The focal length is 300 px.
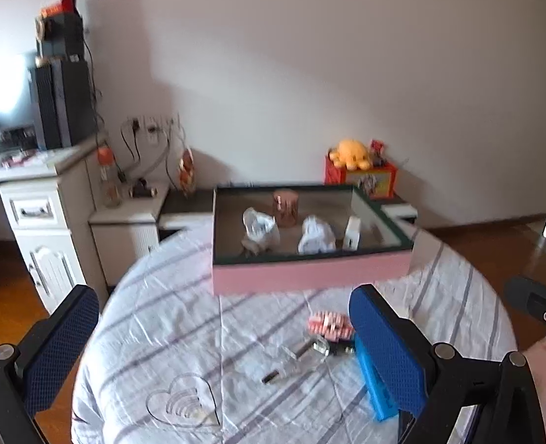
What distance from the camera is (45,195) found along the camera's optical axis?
32.51 inches

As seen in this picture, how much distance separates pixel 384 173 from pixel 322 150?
1.111 ft

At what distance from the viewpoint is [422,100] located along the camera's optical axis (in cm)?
147.5

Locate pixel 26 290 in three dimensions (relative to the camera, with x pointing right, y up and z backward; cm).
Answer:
(-126.5, -39.9, -116.9)

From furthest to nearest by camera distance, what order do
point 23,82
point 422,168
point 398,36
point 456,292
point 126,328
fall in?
point 422,168 > point 398,36 > point 23,82 > point 456,292 > point 126,328

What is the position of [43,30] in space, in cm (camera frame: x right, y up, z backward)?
(-86.0, 74.1, -73.7)

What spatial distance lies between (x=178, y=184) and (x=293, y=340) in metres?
1.26

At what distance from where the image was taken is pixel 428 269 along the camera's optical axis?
43.2cm

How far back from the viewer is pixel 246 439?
208 mm

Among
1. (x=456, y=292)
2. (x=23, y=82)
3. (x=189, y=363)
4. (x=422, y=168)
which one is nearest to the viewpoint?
(x=189, y=363)

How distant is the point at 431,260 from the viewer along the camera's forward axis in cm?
45.3

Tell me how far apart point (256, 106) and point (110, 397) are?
4.394ft

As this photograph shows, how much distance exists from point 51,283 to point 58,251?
0.646ft

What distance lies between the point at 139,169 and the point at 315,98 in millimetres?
934

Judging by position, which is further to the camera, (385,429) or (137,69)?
(137,69)

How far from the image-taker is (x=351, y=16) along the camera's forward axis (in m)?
1.22

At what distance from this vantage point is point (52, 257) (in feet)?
3.11

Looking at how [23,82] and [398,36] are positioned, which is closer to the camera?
[23,82]

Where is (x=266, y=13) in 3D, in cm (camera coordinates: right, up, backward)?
(0.6, 95.5, -115.8)

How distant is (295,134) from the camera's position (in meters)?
1.45

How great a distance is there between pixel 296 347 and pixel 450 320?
0.687 ft

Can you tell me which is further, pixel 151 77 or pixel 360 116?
pixel 360 116

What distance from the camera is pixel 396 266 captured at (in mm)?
405
